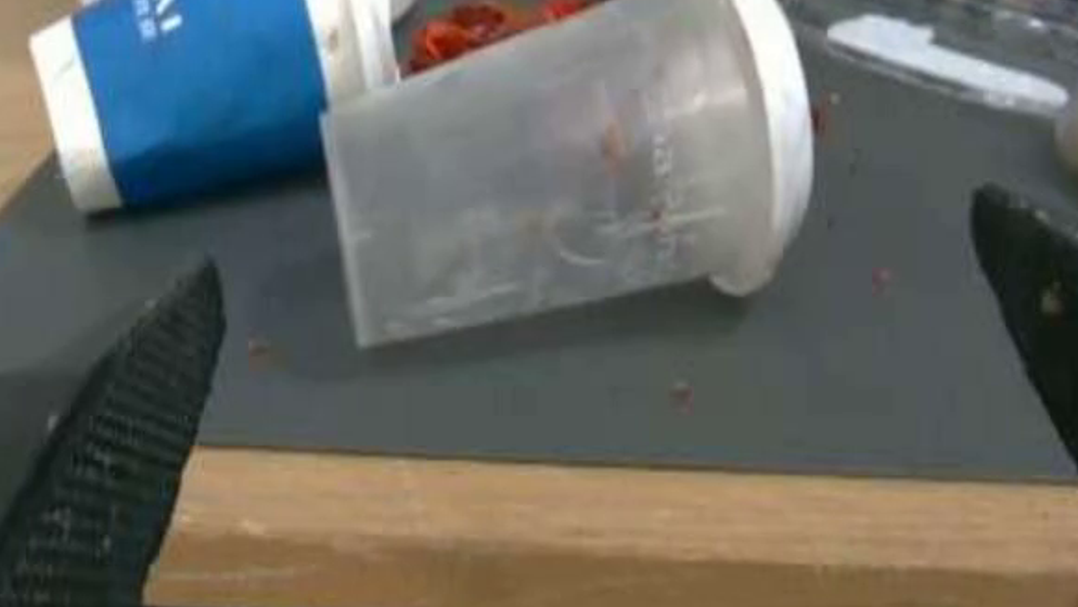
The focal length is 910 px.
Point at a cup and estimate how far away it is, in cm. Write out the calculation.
Position in the image: (618, 151)
Edge pixels: (331, 180), (808, 107)
Size in pixels = √((808 − 331)² + (180 − 107)²) = 483 px
Physical size ≈ 14.5 cm
Distance from the camera = focal length × physical size ÷ size in pixels = 910 × 14.5 ÷ 483 = 27.3 cm
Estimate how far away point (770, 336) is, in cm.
30.2
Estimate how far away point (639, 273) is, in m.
0.29
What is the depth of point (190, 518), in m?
0.24
